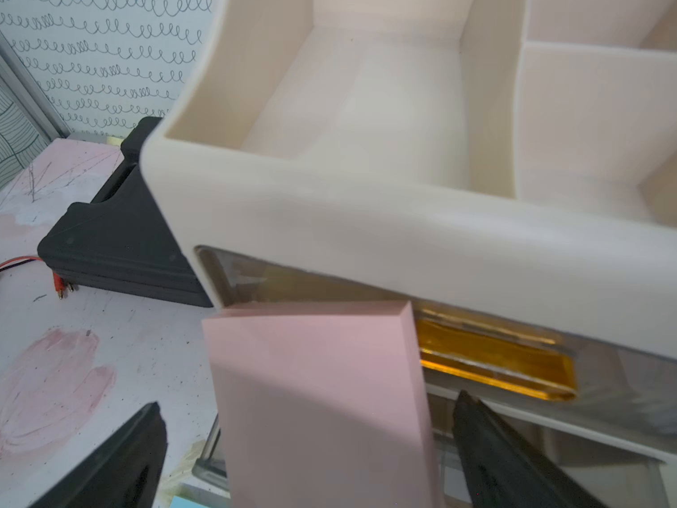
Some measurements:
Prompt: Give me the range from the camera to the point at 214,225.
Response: 75 mm

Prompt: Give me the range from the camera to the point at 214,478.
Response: 238 mm

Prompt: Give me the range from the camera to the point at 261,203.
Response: 67 mm

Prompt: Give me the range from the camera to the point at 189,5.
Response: 333 mm

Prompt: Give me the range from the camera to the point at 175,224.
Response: 78 mm

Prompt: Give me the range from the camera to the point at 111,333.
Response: 292 mm

